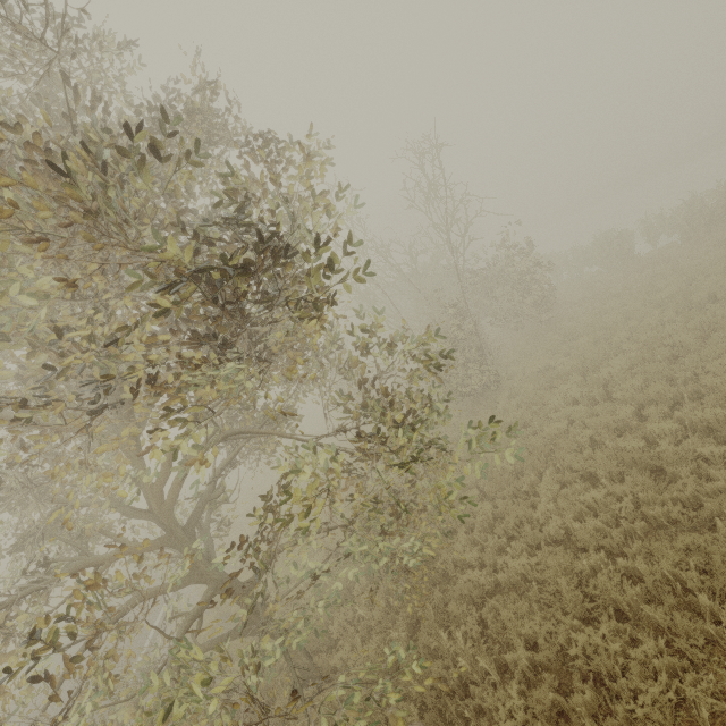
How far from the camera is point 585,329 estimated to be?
14922 mm

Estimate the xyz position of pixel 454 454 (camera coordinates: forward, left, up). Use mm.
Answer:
(4508, -1134, -1134)

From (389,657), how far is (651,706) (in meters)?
3.19

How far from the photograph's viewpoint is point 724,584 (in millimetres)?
5238

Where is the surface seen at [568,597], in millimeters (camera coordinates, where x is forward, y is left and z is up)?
(6016, -3412, -3882)

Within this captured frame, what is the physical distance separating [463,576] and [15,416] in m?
7.66

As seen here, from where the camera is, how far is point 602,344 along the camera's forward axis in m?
12.7

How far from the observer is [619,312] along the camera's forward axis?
14.7 metres

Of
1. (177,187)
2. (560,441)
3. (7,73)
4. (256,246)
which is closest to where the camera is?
(256,246)

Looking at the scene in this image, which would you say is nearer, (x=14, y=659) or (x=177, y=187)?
(x=177, y=187)

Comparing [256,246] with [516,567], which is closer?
[256,246]

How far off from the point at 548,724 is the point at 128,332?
7.17 meters

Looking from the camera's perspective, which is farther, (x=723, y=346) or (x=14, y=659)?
(x=723, y=346)

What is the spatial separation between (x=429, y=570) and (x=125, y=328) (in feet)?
26.8

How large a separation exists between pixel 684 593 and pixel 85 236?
8.72 meters

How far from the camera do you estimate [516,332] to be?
63.7ft

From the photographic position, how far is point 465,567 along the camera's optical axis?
823cm

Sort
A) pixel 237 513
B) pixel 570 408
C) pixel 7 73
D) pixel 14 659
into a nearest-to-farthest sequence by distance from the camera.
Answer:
pixel 14 659, pixel 7 73, pixel 570 408, pixel 237 513

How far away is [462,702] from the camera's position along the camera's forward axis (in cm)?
578

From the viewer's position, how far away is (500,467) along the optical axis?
9.99 m

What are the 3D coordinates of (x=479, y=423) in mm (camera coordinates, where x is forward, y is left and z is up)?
(4691, -1503, -784)
